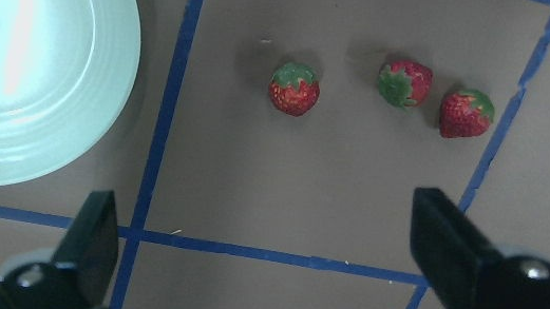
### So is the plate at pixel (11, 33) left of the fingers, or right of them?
Should be left.

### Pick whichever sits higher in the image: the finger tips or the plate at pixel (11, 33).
In the image, the plate at pixel (11, 33) appears higher than the finger tips.

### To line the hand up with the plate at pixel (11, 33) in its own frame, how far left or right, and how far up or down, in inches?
You'd move 5.7 inches left and 1.5 inches up.

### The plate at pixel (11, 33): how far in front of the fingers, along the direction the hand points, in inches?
Looks like 5.7 inches.

